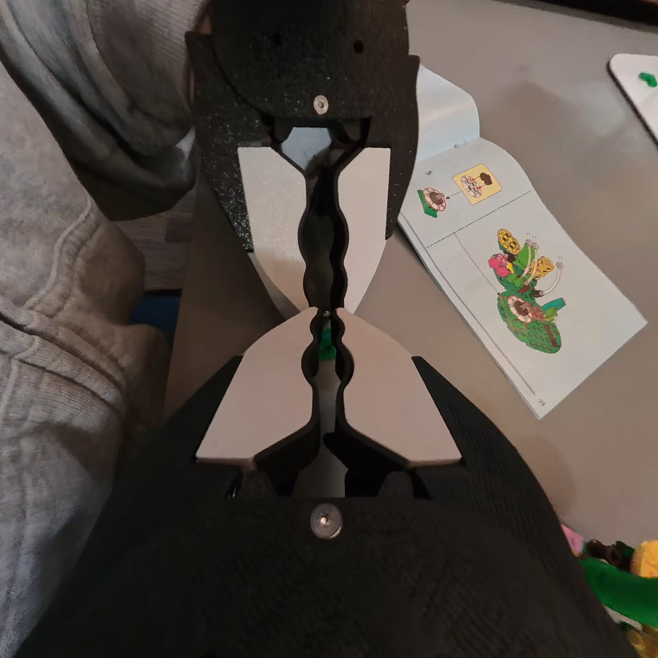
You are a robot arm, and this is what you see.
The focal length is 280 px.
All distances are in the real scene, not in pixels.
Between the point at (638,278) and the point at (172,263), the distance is 105.6 cm.
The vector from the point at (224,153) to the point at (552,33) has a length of 44.4 cm.
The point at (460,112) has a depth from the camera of 22.7 cm.
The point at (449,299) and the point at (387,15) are 14.1 cm apart.
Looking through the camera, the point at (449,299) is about 18.6 cm away.
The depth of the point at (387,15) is 10.0 cm.
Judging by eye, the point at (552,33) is 31.1 cm from the camera.
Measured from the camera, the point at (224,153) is 10.7 cm away.
